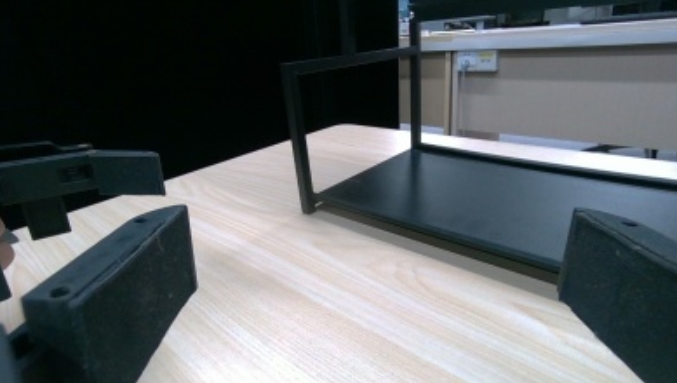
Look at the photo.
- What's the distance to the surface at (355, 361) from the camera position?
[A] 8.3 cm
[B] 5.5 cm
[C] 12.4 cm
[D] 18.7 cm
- D
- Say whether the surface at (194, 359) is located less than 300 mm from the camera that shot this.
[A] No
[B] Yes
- B
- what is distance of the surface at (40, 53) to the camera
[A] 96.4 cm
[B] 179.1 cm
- A
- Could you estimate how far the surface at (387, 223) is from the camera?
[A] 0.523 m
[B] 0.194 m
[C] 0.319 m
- C
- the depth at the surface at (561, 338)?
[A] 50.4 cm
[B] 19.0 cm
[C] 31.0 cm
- B
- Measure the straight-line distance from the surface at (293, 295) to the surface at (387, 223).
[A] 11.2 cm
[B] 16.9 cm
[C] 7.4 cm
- A
